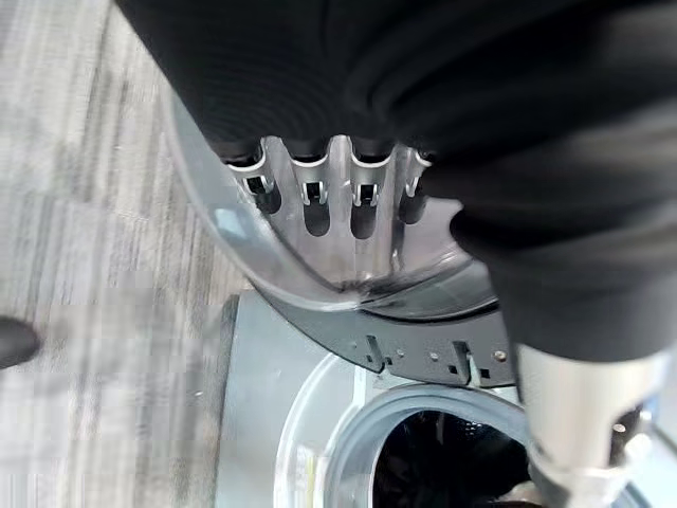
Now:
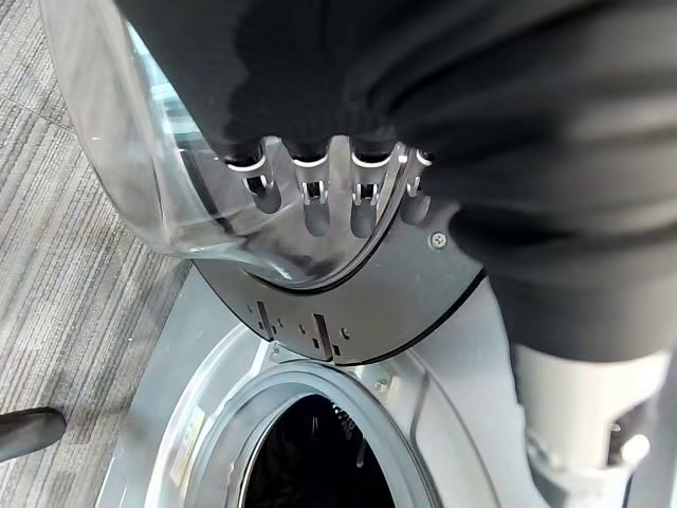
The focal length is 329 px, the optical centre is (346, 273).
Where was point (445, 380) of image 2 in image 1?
hidden
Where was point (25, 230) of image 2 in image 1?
[75, 317]
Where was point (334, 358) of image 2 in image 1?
[477, 380]
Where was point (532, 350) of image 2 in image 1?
on the gripper
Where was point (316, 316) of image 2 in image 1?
[455, 343]
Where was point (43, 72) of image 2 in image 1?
[45, 145]
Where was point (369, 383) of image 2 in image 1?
hidden
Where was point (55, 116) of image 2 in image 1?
[71, 190]
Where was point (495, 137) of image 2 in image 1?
on the gripper
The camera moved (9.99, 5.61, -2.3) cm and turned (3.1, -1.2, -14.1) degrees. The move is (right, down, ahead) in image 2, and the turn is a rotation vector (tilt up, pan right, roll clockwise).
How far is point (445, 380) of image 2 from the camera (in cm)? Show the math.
In image 1: hidden, so can't triangulate
Estimated depth ≈ 23.9 cm
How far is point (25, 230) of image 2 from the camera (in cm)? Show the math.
In image 1: (75, 317)
Lens distortion: small
Without the rotation = (75, 317) rotated by (-3.1, 1.2, 14.1) degrees = (81, 268)
Disparity in x = 81 − 25 = 56 px
Pixels from centre = 81 − 346 = -265 px
Depth = (focal length × move right − pixels from centre × move ahead) / disparity = (329 × 9.99 − (-265) × (-2.3)) / 56 = (3286.71 − 609.5) / 56 = 2677.21 / 56 = 47.8 cm
